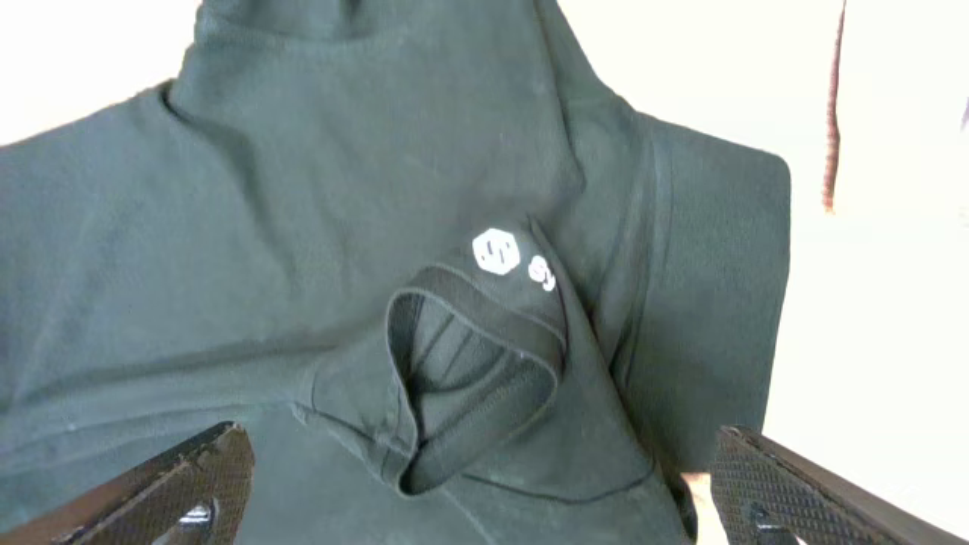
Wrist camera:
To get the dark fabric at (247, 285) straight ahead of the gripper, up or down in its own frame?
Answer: It's down in the gripper's frame.
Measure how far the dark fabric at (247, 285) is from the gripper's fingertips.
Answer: Looks like 9.5 in.
